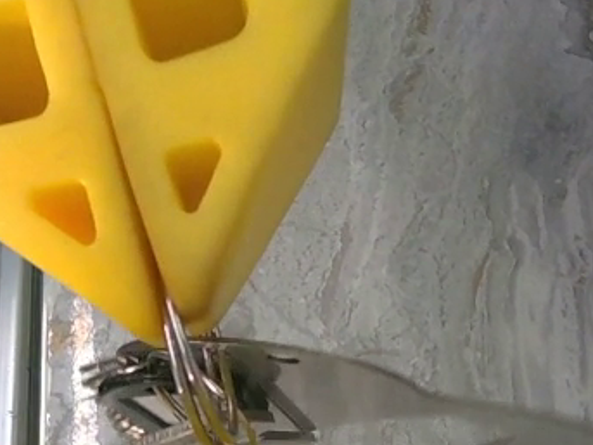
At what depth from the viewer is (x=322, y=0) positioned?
0.204ft

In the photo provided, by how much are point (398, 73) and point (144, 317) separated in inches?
11.18

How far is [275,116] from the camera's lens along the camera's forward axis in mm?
62

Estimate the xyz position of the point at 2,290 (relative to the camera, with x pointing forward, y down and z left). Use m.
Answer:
(0.286, 0.030, 0.129)

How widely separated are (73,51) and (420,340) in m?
0.227

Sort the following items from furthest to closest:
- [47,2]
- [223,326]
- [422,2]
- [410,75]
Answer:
[422,2]
[410,75]
[223,326]
[47,2]

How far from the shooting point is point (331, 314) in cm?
27.4

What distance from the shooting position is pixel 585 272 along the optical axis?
27.8 cm

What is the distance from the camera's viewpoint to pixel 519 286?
276 mm

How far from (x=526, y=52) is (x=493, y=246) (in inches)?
4.18

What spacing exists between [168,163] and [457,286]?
0.759ft

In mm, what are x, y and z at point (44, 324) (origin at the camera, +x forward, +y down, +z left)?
(277, 43, 107)

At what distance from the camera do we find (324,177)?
30.4 centimetres

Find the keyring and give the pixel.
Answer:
(201, 385)

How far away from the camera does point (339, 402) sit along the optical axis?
0.255 metres

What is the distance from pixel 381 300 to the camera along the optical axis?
0.906 feet

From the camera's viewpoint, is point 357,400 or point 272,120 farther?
point 357,400

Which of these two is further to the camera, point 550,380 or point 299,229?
point 299,229
